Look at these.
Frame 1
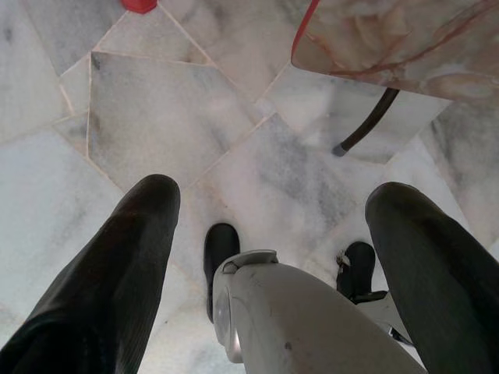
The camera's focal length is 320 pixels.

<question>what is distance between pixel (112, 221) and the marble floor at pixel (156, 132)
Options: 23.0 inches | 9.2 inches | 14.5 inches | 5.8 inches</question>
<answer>23.0 inches</answer>
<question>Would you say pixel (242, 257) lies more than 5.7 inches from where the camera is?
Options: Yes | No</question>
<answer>Yes</answer>
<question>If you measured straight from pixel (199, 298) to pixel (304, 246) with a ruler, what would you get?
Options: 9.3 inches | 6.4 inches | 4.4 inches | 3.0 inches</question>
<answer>9.3 inches</answer>
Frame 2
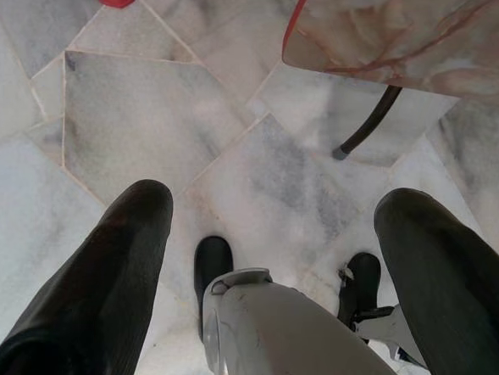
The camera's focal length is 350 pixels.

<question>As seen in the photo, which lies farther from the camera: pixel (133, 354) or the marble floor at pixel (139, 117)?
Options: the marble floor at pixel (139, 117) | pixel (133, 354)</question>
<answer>the marble floor at pixel (139, 117)</answer>
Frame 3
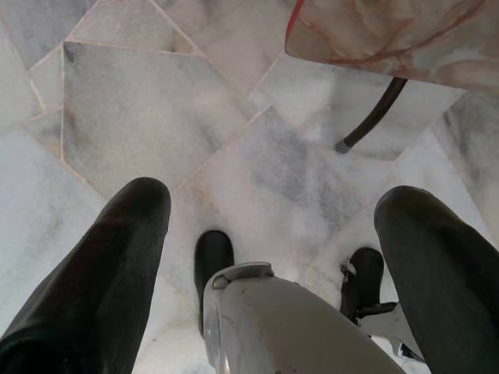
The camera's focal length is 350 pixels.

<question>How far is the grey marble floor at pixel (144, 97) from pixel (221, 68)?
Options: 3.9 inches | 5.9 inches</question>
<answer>5.9 inches</answer>
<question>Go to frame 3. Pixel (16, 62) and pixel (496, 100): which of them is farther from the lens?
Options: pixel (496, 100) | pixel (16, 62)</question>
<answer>pixel (496, 100)</answer>
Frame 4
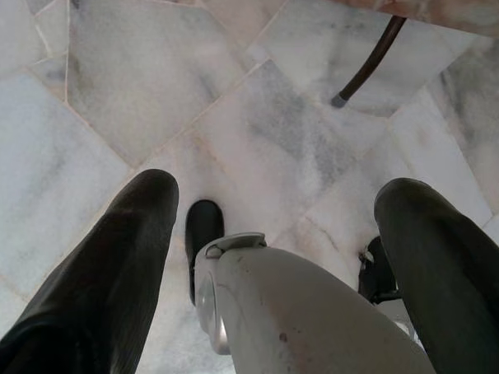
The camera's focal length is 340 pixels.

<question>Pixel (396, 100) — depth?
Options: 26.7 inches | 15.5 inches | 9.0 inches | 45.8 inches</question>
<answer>26.7 inches</answer>
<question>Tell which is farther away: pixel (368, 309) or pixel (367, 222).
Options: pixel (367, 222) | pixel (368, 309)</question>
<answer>pixel (367, 222)</answer>
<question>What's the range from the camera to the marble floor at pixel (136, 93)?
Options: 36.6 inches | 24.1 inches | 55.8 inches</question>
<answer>24.1 inches</answer>
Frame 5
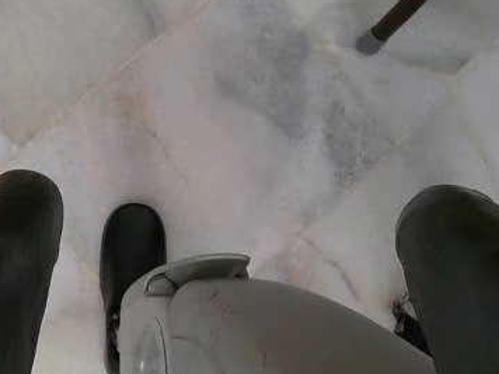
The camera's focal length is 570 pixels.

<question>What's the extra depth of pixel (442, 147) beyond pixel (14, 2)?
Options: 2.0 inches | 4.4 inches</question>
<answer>4.4 inches</answer>
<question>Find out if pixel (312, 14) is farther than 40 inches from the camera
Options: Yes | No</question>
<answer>No</answer>
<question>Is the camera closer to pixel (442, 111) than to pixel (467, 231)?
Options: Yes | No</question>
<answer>No</answer>
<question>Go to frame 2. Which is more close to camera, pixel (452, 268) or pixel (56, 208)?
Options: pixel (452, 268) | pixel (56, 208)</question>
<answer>pixel (452, 268)</answer>
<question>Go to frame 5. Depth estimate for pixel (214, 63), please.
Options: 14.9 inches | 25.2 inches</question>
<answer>25.2 inches</answer>
